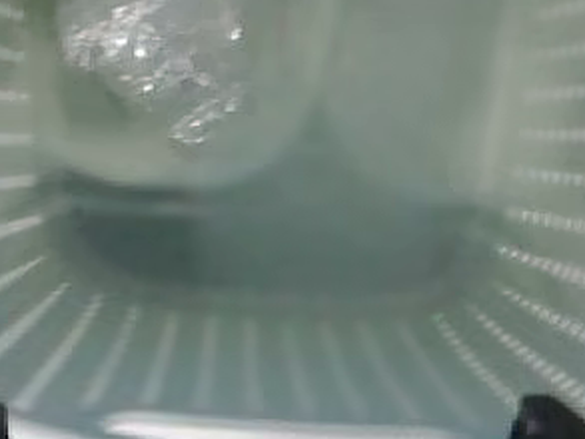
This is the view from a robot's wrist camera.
Range to the spot at (x=572, y=22)? Tell me briefly.
Roughly 25.0 centimeters from the viewpoint.

Is it more than 20 centimeters from the camera to the spot at (x=352, y=36)? Write 1 for yes and 0 for no.
1

Let me know the depth of the spot at (x=0, y=2). Tell me briefly.
Maybe 24.5 centimeters.

Straight-line distance, the spot at (x=302, y=54) to the spot at (x=74, y=176)? Tell me briefly.
Just about 6.8 centimeters.

What depth would a depth sensor at the camera report for the spot at (x=302, y=54)? Tell me briefly.
I'd estimate 25.9 centimeters.

